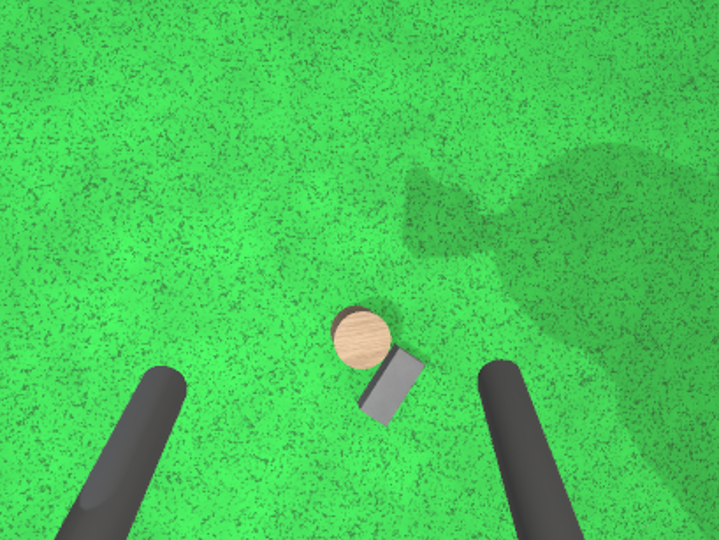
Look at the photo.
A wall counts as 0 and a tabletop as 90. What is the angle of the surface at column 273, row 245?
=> ~90°
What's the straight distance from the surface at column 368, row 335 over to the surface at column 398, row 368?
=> ~5 cm
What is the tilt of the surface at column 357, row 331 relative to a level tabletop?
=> ~0°
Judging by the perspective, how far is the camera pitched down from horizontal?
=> ~84°
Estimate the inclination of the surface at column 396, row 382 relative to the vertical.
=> ~90°
